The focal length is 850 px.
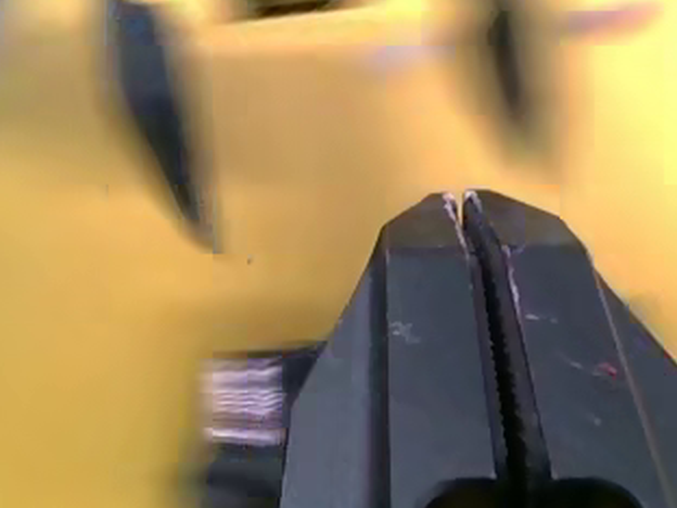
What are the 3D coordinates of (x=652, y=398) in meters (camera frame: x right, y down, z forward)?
(0.024, 0.011, 0.065)

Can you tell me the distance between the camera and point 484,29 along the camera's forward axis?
0.194 metres

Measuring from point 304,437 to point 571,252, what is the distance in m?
0.028

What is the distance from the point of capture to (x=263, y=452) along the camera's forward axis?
0.179m

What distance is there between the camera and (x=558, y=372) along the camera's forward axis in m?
0.065

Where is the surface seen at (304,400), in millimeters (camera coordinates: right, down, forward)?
(-3, 11, 69)

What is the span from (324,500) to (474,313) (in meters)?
0.020

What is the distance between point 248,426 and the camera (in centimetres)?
18.5

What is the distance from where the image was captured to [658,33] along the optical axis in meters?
0.336

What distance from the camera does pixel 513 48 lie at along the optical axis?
19.2 cm

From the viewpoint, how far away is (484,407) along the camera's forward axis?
0.063 metres

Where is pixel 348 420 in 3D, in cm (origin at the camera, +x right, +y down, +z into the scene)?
(0.1, 1.2, 6.5)

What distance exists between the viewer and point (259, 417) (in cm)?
18.5

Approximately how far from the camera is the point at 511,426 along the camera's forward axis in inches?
2.56

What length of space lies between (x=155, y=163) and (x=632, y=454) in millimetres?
138
